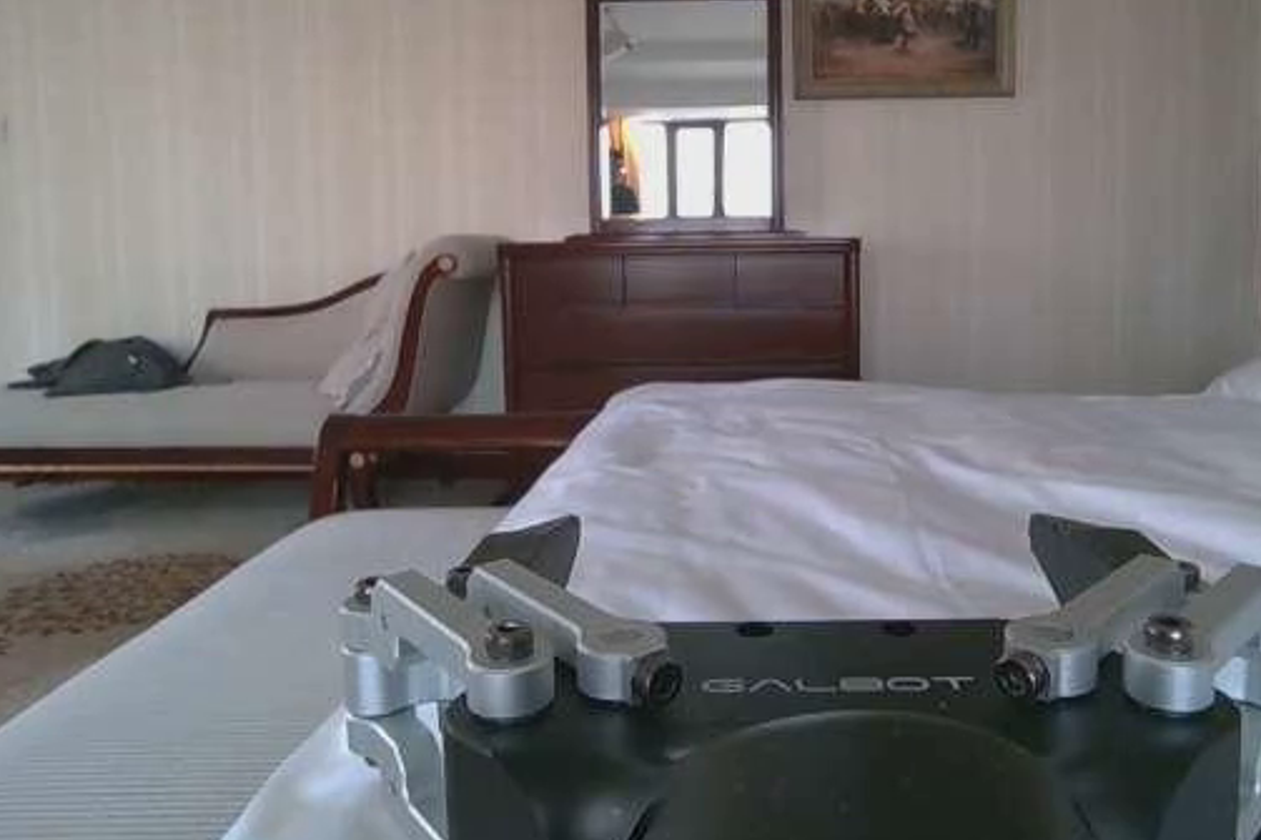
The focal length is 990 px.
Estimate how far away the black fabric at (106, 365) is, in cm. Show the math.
True span ≈ 52.3 cm
Edge pixels: (27, 370), (178, 361)
Span in pixels = sqrt((178 - 27)^2 + (370 - 361)^2) = 151 px
Depth = focal length * true span / span in pixels = 990 * 52.3 / 151 = 342.9 cm
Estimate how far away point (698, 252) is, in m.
3.18
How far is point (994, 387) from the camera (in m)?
3.65
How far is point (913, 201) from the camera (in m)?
3.65
